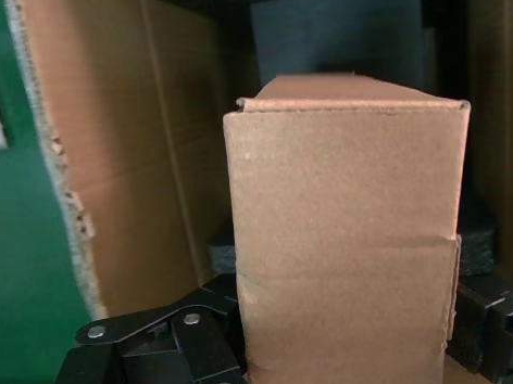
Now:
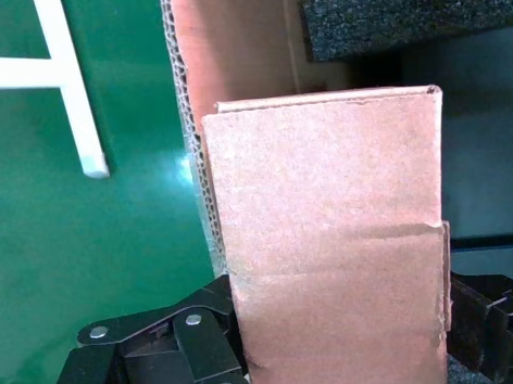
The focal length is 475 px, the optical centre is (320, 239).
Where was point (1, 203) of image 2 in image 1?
out of view
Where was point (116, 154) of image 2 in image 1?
[15, 126]
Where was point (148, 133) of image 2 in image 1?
hidden
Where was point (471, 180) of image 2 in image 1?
hidden
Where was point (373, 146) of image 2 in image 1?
moved
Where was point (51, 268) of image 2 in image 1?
out of view
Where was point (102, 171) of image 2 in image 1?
out of view
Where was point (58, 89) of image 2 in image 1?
out of view
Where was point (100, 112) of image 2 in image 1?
out of view
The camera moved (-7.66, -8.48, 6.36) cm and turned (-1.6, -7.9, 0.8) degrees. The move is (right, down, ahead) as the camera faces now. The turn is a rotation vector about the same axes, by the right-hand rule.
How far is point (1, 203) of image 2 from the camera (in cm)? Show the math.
Same point in image 1: out of view, so can't triangulate
Estimated depth ≈ 128.9 cm
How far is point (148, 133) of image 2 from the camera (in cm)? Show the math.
Same point in image 1: hidden, so can't triangulate
Estimated depth ≈ 110.2 cm
